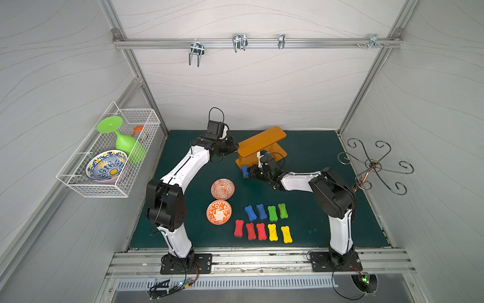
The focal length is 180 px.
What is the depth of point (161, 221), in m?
0.488
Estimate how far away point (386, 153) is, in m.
0.703
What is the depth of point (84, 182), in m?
0.601
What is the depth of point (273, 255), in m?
0.785
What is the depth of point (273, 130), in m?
1.044
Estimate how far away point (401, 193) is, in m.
0.604
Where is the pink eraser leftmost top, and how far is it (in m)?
(238, 231), 0.822 m
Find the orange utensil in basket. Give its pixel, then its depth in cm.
(137, 128), 78.7 cm
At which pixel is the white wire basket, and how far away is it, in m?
(108, 164), 0.640 m
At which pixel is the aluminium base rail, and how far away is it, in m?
(138, 264), 0.770 m
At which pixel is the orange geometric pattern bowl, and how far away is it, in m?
(222, 188), 0.959 m
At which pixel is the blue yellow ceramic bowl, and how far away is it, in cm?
(107, 166), 64.0 cm
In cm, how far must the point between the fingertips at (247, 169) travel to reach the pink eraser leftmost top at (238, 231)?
30.8
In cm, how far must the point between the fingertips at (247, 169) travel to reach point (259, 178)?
12.2
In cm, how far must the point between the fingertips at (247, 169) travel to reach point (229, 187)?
13.5
